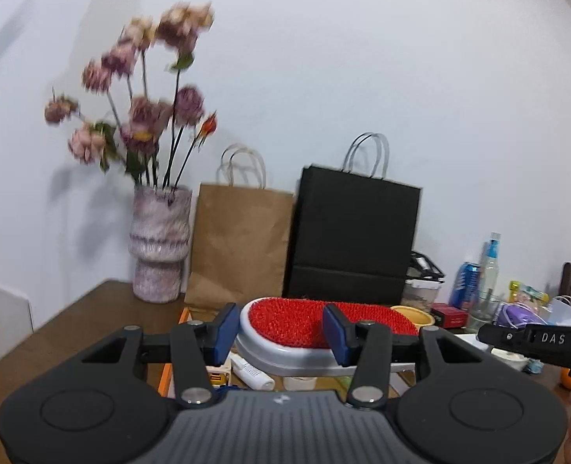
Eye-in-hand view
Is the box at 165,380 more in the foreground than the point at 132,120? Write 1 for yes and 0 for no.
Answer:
1
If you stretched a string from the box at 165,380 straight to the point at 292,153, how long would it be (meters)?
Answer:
about 0.53 m
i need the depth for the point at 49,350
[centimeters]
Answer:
about 30 cm
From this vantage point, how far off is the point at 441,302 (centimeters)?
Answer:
about 74 cm
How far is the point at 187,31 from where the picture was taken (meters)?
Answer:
about 0.31 m
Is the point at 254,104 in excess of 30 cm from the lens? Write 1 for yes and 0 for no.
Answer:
1
